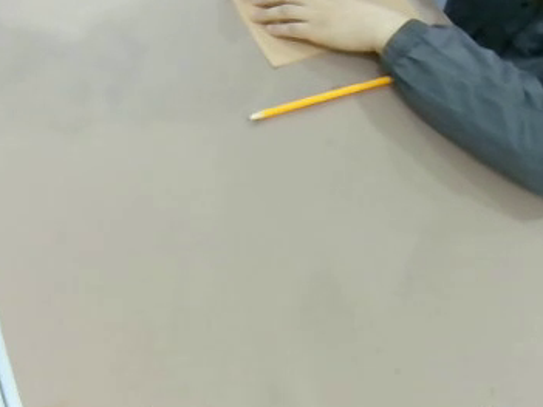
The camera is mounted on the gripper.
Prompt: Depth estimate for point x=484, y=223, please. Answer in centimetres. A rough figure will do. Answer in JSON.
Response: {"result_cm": 53}

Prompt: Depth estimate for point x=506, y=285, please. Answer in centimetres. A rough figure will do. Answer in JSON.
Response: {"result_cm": 50}

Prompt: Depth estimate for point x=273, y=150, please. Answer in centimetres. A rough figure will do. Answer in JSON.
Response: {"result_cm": 57}

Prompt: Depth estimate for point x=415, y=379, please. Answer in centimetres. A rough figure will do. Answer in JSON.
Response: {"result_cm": 46}

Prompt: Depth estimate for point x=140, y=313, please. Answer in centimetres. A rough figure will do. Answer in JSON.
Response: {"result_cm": 49}

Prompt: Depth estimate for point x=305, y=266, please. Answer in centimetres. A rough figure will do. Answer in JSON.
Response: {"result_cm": 51}

